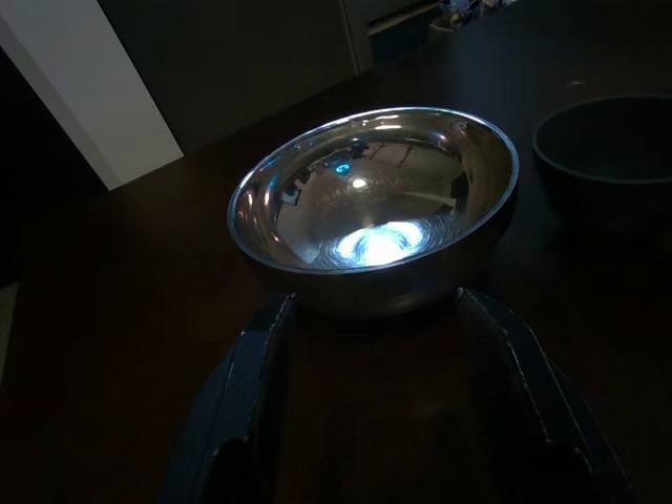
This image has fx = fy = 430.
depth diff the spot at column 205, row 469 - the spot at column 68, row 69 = -73.2 cm
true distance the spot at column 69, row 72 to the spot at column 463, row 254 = 88.3 cm
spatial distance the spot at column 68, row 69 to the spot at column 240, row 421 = 94.3 cm
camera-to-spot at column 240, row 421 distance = 6.7 cm
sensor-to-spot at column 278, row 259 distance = 25.7 cm
